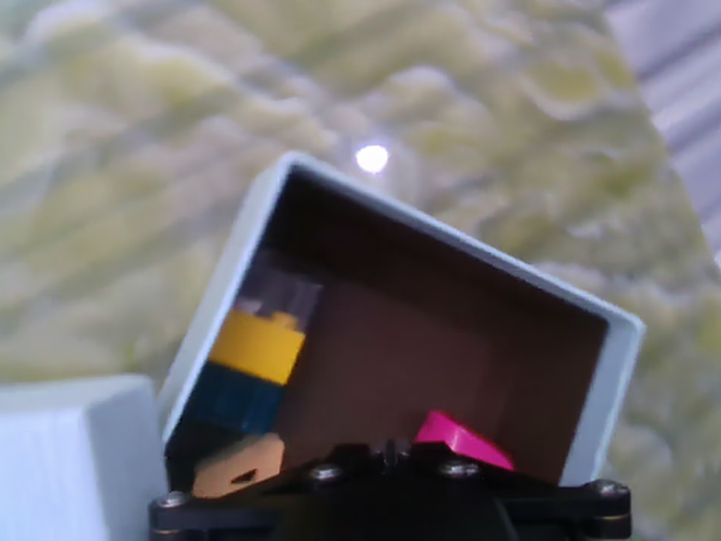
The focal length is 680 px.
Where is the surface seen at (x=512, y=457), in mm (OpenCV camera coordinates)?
(65, 79, 285)

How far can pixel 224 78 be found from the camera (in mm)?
273

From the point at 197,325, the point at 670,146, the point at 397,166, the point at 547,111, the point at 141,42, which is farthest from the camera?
the point at 670,146

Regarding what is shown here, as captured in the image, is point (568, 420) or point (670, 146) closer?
point (568, 420)

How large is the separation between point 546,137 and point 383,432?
15.6 cm

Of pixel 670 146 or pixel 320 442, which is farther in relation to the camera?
pixel 670 146

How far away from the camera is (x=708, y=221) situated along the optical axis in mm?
349

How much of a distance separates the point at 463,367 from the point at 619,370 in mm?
75

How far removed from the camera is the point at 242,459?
10.34 inches

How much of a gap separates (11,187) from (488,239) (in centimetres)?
19.2

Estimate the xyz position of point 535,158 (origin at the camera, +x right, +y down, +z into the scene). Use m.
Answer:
(0.083, -0.053, 0.316)

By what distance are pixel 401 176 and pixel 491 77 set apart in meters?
0.066

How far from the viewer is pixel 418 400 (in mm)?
294

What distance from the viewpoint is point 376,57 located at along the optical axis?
0.292 metres

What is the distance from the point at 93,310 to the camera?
0.844 ft

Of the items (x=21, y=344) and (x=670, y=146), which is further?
(x=670, y=146)

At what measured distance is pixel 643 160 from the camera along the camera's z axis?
33.5 cm

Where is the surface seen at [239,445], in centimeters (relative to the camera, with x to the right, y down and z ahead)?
(-4.6, 6.7, 26.4)

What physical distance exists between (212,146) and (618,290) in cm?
20.3

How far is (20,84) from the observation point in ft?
0.825

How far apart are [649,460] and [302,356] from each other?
186 millimetres

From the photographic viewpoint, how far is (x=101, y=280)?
258 millimetres

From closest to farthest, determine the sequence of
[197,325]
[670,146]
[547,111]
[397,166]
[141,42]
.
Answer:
[197,325] → [141,42] → [397,166] → [547,111] → [670,146]
